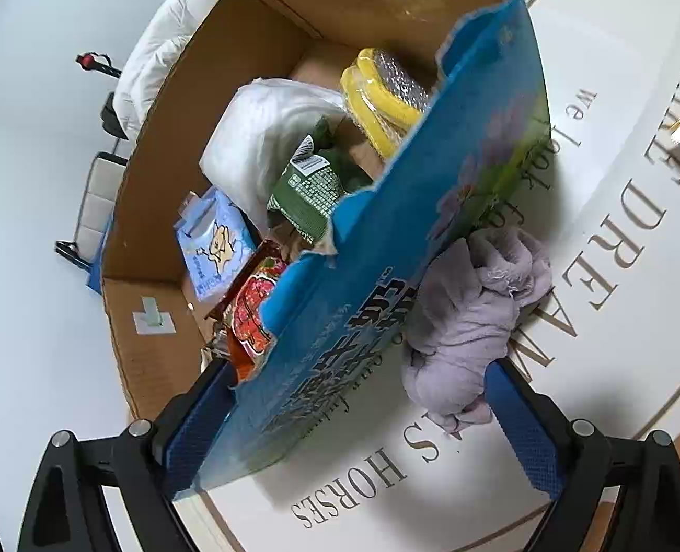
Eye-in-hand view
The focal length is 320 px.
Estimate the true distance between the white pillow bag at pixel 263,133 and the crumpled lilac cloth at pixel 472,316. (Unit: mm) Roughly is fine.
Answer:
164
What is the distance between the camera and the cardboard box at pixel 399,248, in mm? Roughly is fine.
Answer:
106
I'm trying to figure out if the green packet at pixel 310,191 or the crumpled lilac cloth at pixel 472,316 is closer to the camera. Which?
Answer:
crumpled lilac cloth
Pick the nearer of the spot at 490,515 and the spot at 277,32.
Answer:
spot at 490,515
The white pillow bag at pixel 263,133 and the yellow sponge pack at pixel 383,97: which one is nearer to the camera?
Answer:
yellow sponge pack
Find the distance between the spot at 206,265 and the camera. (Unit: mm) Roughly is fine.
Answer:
247
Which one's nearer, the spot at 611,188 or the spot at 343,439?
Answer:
spot at 611,188
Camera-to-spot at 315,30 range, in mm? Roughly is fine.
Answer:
214
